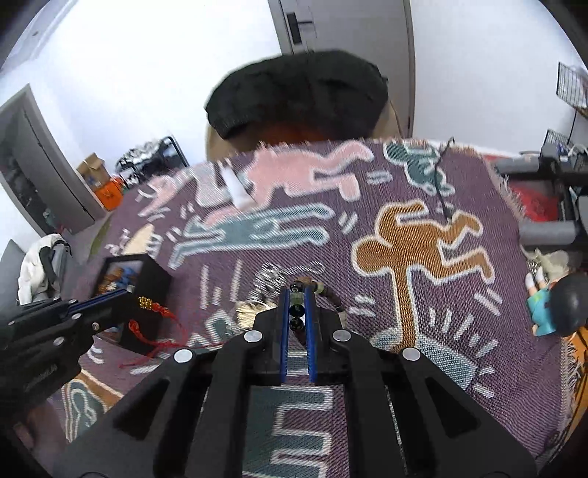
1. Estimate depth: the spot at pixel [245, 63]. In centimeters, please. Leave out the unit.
116.2
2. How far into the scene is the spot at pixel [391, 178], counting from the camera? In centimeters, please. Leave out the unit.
30.8
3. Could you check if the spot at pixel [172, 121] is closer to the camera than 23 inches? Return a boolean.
False
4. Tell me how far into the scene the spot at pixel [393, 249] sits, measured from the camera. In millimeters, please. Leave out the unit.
238
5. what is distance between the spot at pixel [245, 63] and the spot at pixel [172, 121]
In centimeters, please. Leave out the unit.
76.4
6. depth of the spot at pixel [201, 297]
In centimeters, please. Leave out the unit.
24.8
